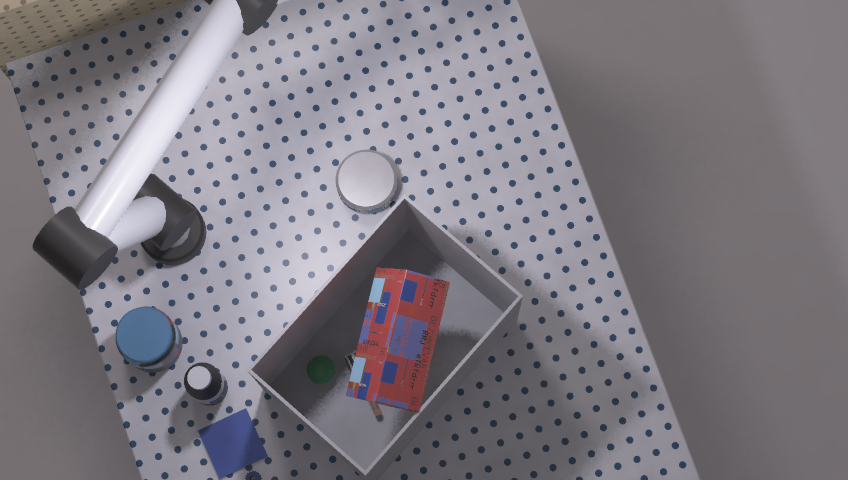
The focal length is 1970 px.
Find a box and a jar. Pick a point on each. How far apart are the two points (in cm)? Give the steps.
Box: at (398, 338), depth ≈ 245.0 cm
Jar: at (148, 339), depth ≈ 261.1 cm
Offset in the image plane ≈ 33.3 cm
Depth offset = 261.1 - 245.0 = 16.1 cm
Straight-line distance = √(offset in the image plane² + depth offset²) = √(33.3² + 16.1²) = 37.0 cm
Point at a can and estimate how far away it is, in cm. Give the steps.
Pixel: (366, 181)
Opposite edges: (366, 150), (366, 213)
Size in the image = 213 - 150 = 63 px
Physical size ≈ 8.8 cm
Depth = focal length · physical size / size in the image = 1970 · 8.8 / 63 = 275.2 cm
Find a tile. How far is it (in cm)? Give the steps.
Pixel: (232, 443)
Opposite edges: (221, 419), (243, 467)
Size in the image = √((243 - 221)² + (467 - 419)²) = 53 px
Physical size ≈ 7.2 cm
Depth = focal length · physical size / size in the image = 1970 · 7.2 / 53 = 267.6 cm
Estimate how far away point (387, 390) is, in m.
2.44
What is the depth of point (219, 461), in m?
2.67
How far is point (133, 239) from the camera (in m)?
2.48
